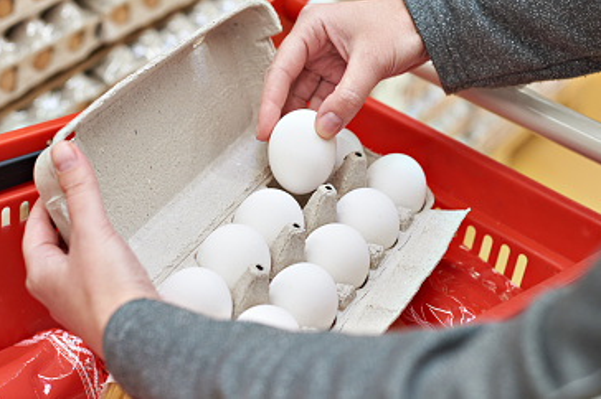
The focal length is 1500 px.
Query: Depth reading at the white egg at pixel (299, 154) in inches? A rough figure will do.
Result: 37in.
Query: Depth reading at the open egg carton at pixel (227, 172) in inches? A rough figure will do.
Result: 38in.
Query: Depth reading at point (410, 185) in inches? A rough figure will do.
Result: 38in.
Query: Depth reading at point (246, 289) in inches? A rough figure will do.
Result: 34in.
